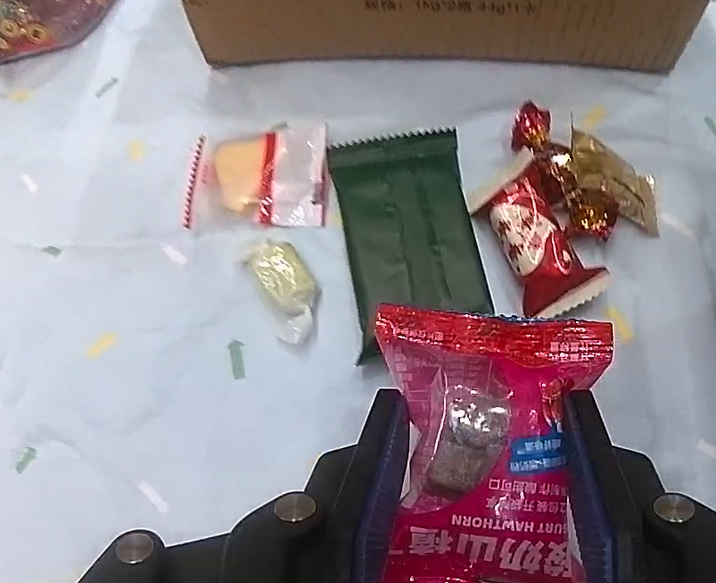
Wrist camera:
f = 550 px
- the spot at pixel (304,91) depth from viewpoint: 24.0 centimetres
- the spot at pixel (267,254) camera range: 20.6 centimetres
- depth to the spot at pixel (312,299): 20.2 centimetres
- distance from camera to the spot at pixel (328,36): 22.6 centimetres
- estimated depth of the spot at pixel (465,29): 21.5 centimetres
